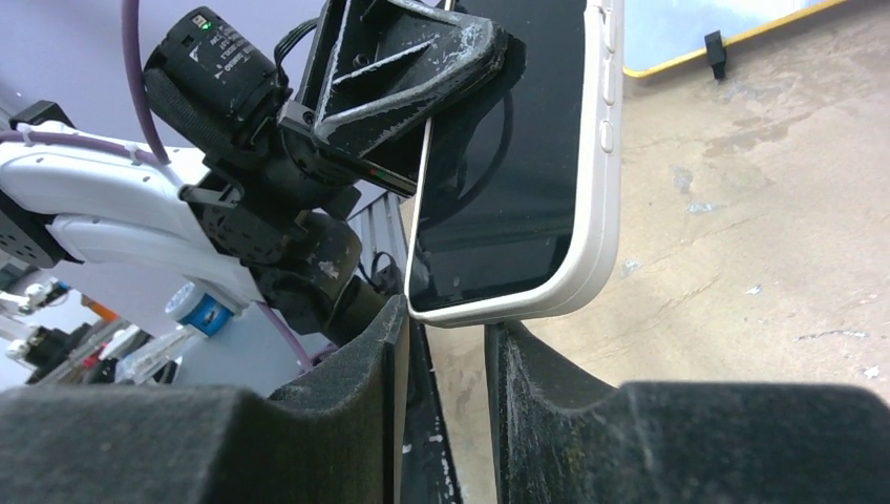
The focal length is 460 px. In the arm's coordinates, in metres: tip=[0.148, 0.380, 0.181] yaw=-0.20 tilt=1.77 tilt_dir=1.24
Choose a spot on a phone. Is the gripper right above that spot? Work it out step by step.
Phone: pixel (514, 225)
Going straight down, the gripper lands at: (448, 305)
Offset right in the picture: about 0.037 m
Offset up in the picture: about -0.018 m (as if seen from straight overhead; perspective puts the point's pixel above the landing spot)
Picture right, in the arm's axes = (cos(yaw), sin(yaw)) = (cos(-0.20), sin(-0.20)) = (0.980, -0.199)
Picture up, in the arm's axes = (-sin(yaw), cos(yaw)) = (0.199, 0.980)
Move = offset right * picture right + offset up * picture up = 0.037 * (0.980, -0.199) + (-0.018) * (0.199, 0.980) = (0.033, -0.025) m
New position = tip + move = (0.148, 0.380) + (0.033, -0.025) = (0.181, 0.355) m
Length of the move = sqrt(0.033^2 + (-0.025)^2) = 0.041 m
Lined up (within 0.02 m)? 0.041 >= 0.02, so no
